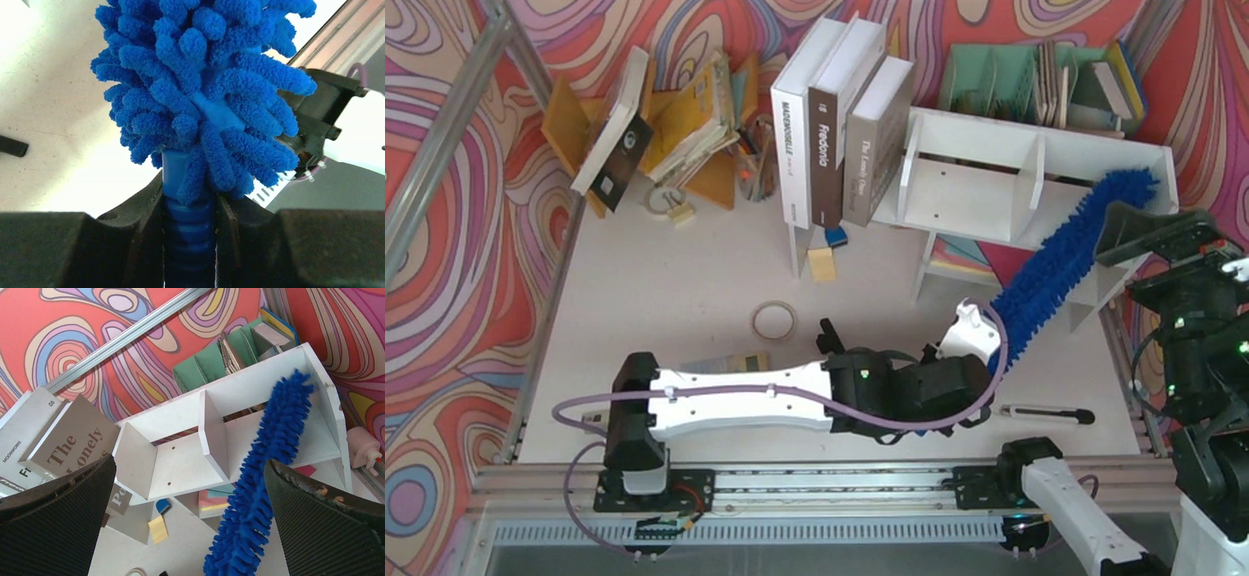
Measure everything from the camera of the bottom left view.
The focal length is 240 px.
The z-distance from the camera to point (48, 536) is 8.1 cm.
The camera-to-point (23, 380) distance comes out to 75.7 cm.
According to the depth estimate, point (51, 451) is 39.3 cm from the camera.
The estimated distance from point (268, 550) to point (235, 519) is 30.9 cm.
